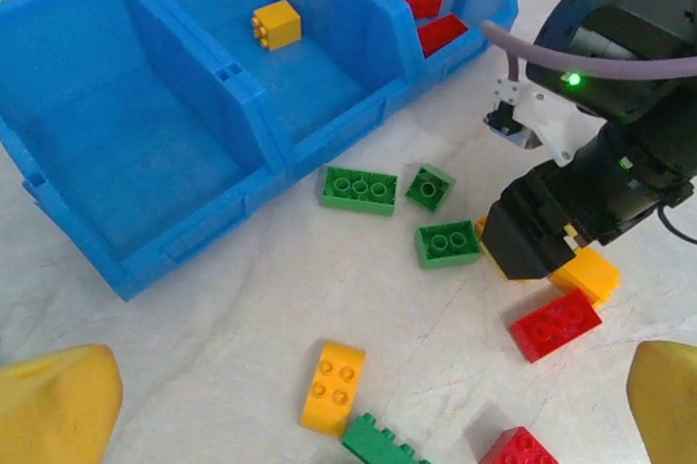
To separate the green brick @ (359, 191) from the red lego @ (566, 316) by inserting the gripper between them, on which side of the red lego @ (566, 316) does it enter in the image, right or left?
left
Of the left or right border of the picture, which does the red lego @ (566, 316) sit away from?
left
